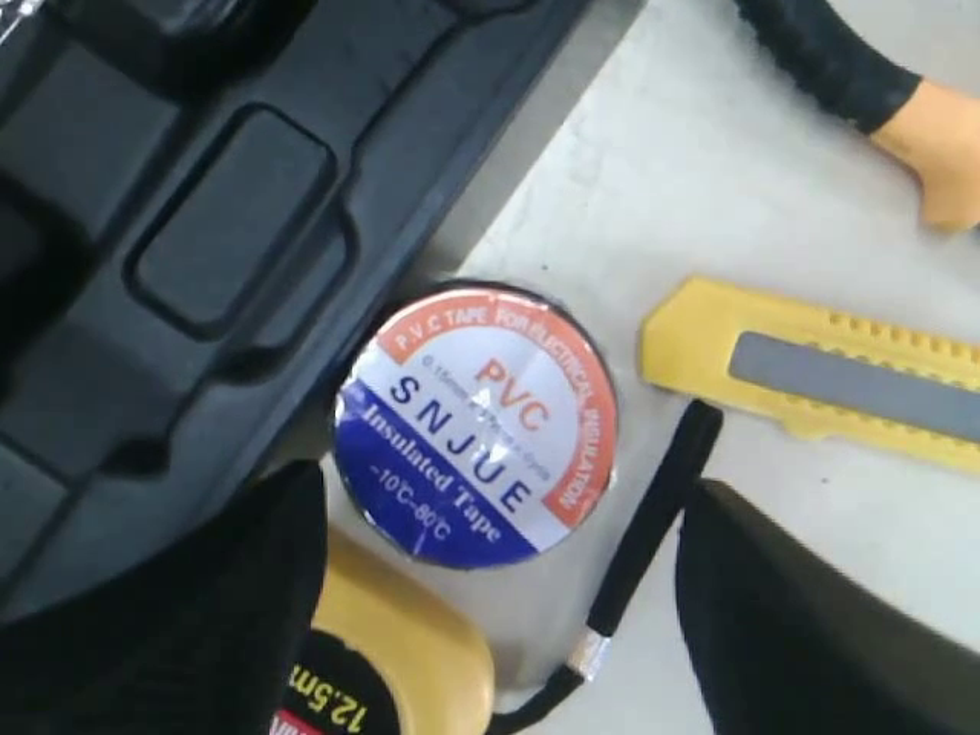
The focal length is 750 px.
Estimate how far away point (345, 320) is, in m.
0.126
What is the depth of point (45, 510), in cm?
13.3
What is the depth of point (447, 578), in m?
0.152
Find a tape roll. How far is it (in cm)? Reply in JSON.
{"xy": [478, 421], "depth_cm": 13.2}
